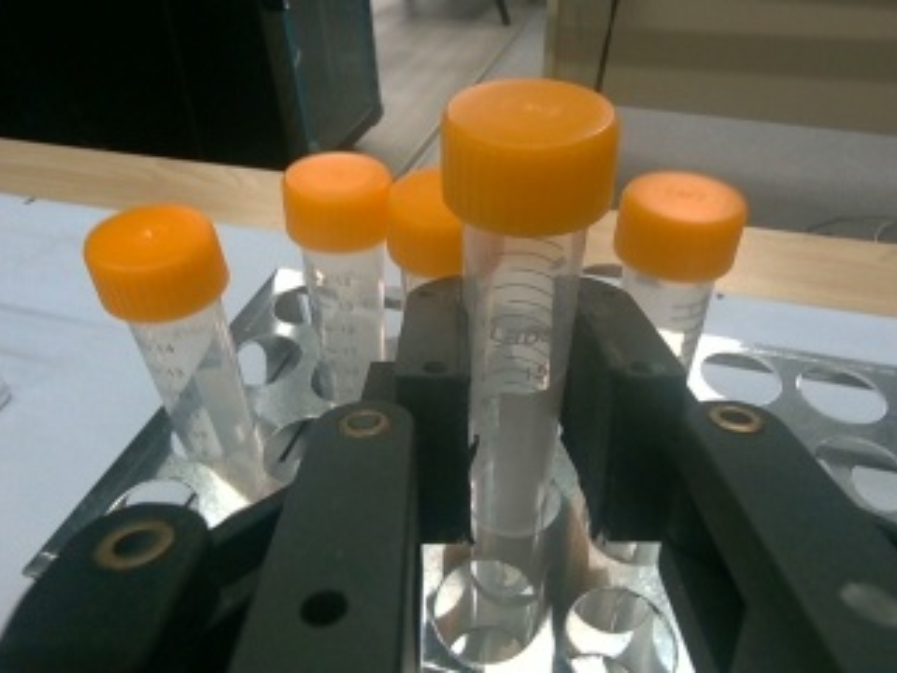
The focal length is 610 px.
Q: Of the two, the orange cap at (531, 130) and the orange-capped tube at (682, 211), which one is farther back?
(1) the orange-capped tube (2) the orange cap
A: (1) the orange-capped tube
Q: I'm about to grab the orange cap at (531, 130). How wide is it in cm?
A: 1.8 centimetres
